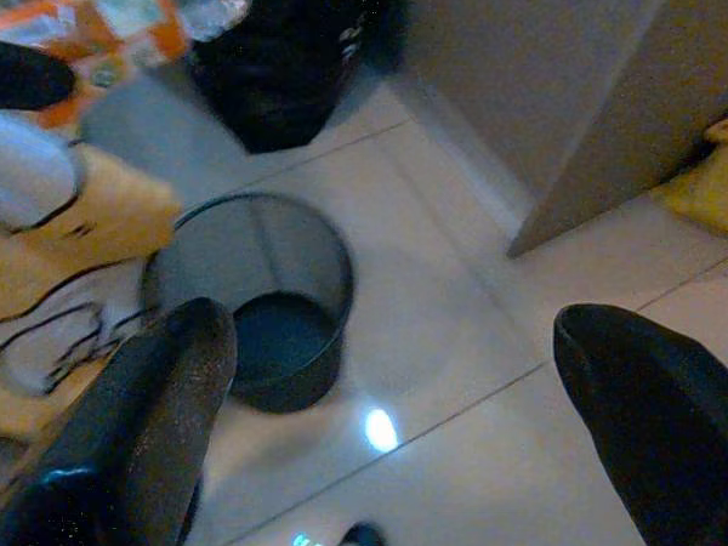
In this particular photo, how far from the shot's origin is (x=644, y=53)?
0.51m

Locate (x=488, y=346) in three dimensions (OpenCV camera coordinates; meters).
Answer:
(0.189, 0.112, 0.749)

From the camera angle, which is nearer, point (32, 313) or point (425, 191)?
point (32, 313)

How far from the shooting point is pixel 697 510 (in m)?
0.07

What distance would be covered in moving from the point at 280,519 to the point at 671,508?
2.206 feet

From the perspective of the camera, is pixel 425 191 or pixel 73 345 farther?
pixel 425 191

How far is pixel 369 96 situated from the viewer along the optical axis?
0.95m

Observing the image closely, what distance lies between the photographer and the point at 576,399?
0.10 meters

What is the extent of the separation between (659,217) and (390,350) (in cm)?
52.2

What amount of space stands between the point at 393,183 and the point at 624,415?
0.81 m

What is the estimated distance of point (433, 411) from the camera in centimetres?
70.9

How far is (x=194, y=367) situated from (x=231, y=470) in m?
0.68

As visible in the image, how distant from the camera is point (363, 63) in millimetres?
993

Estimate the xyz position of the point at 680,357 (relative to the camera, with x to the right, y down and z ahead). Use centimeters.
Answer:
(4.6, 1.2, 7.2)

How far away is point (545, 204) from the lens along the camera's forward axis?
0.73 meters

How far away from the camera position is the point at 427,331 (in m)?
0.76

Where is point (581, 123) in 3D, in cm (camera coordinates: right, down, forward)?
(26.9, -18.5, 60.9)

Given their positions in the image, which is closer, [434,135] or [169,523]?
[169,523]

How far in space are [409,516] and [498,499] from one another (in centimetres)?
12.1

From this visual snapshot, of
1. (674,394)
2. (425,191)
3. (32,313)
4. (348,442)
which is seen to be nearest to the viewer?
(674,394)

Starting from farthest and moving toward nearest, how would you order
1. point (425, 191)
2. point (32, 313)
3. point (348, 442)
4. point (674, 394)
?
1. point (425, 191)
2. point (348, 442)
3. point (32, 313)
4. point (674, 394)

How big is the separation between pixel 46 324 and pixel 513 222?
68.1cm

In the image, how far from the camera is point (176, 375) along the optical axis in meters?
0.07
